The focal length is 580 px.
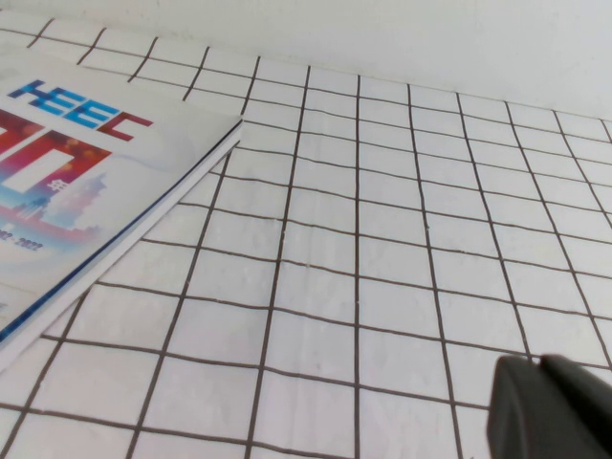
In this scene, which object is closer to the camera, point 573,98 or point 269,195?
point 269,195

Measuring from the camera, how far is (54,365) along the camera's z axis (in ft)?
0.90

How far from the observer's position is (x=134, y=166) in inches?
15.17

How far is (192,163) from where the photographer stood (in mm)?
400

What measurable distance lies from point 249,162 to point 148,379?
0.20m

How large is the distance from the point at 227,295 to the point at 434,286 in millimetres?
134

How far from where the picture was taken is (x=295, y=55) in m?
0.58

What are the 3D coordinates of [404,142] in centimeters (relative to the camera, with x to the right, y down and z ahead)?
(8.7, -8.6, 50.5)

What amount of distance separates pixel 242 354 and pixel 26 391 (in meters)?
0.10

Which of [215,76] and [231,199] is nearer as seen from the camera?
[231,199]

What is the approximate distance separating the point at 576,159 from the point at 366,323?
0.33 meters

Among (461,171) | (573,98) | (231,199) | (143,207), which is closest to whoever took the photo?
(143,207)

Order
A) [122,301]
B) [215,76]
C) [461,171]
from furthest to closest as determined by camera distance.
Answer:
1. [215,76]
2. [461,171]
3. [122,301]

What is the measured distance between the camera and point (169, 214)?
37.3cm

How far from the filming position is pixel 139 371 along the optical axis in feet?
0.92

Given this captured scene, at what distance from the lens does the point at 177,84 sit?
514mm

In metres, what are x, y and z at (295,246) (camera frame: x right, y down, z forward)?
(-0.006, 0.003, 0.373)

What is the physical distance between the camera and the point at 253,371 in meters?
0.29

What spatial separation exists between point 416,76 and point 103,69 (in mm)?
301

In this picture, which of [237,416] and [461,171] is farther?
[461,171]

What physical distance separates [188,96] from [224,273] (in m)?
0.22

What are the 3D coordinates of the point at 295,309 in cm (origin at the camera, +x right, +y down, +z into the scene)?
(-0.5, 3.8, 33.0)

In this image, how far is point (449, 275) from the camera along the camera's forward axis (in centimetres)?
38.1
